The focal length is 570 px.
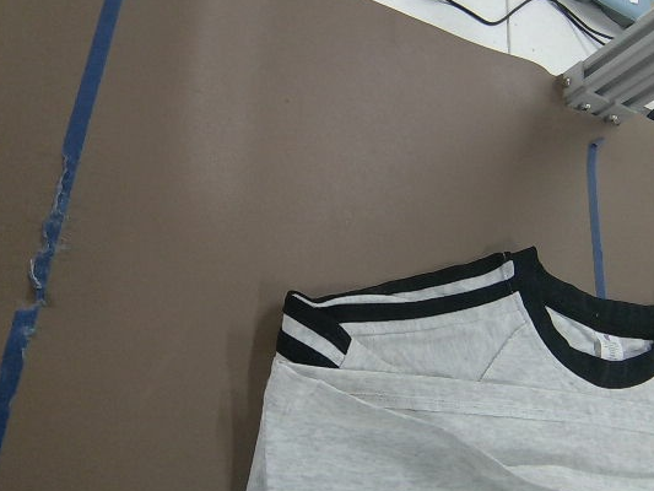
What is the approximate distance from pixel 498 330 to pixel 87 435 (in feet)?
0.88

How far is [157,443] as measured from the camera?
289mm

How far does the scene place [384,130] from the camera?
1.370ft

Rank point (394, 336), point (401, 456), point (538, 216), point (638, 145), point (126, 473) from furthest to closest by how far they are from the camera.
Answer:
point (638, 145) > point (538, 216) > point (394, 336) > point (401, 456) > point (126, 473)

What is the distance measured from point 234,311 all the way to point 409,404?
122 mm

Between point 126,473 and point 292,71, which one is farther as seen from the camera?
point 292,71

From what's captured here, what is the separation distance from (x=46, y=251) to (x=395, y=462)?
22.9 centimetres

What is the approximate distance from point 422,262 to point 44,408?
0.809 feet

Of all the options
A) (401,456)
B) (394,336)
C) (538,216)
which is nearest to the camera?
(401,456)

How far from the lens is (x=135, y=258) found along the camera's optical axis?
0.32 meters

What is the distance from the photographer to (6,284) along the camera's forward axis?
0.932 ft

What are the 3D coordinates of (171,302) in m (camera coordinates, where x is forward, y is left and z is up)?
(0.315, 0.087, -0.032)

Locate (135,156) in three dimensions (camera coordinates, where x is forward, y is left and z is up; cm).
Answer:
(33.4, 11.2, 5.2)

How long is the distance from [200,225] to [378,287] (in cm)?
12.1

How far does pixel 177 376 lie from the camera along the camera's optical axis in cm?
30.4

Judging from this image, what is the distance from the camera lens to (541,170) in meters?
0.47

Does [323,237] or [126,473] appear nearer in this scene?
[126,473]

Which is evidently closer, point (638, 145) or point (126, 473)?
point (126, 473)

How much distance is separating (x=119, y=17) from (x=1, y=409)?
0.24 metres

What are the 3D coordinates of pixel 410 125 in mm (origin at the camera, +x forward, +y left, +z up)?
(430, -62, 89)

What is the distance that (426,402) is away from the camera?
0.36 meters

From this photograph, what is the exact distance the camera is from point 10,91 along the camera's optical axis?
0.32 m

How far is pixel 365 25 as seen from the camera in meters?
0.44
